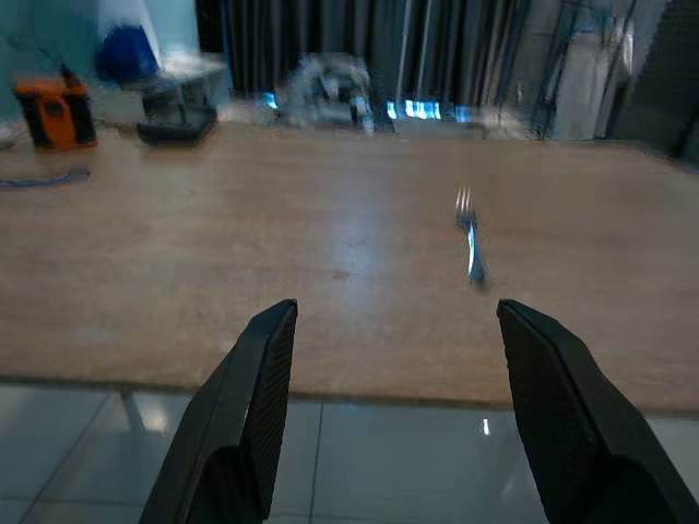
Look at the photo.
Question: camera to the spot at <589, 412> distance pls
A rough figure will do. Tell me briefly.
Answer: From the lens, the spot at <589, 412> is about 70 millimetres away.

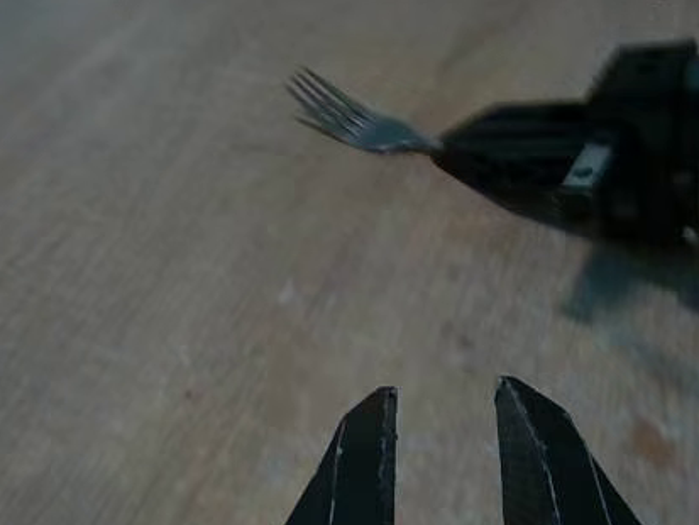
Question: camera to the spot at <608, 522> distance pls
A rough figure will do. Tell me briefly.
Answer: From the lens, the spot at <608, 522> is about 72 millimetres away.

